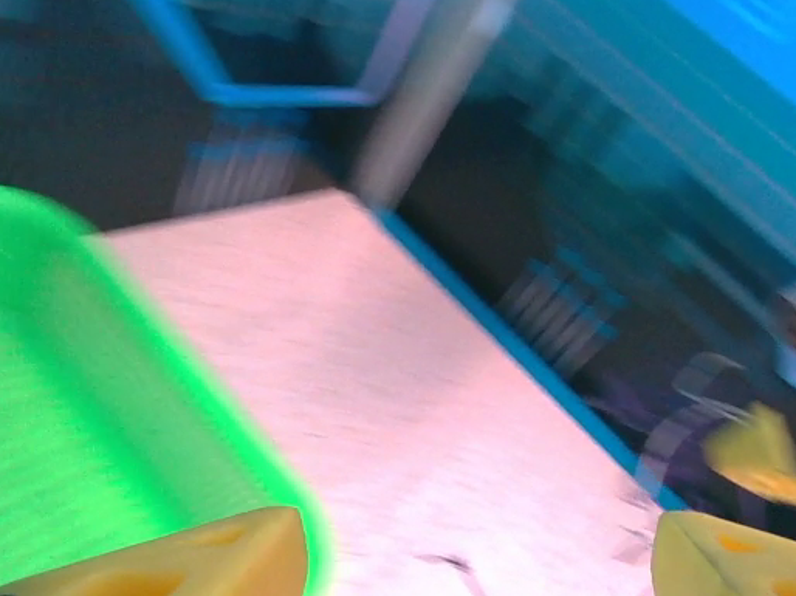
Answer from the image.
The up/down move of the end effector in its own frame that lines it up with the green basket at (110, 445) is 19.9 cm down.
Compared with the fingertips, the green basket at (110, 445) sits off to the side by 26.2 cm to the left.
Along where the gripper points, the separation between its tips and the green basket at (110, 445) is 26.5 cm.
